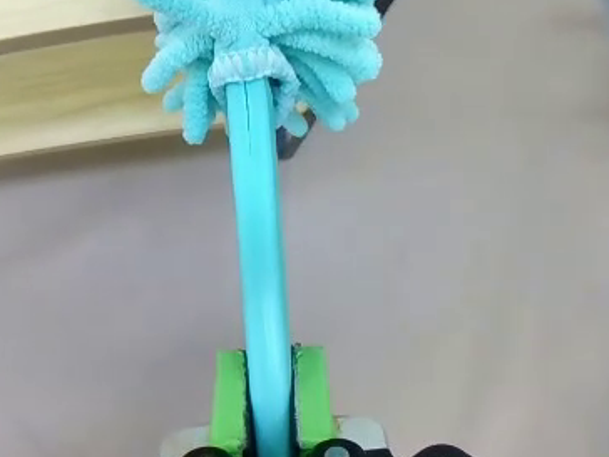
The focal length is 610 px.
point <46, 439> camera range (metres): 0.503
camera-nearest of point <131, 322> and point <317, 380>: point <317, 380>
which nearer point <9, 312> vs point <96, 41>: point <96, 41>
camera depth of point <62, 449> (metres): 0.505
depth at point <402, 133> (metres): 0.575
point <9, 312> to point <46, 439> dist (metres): 0.124
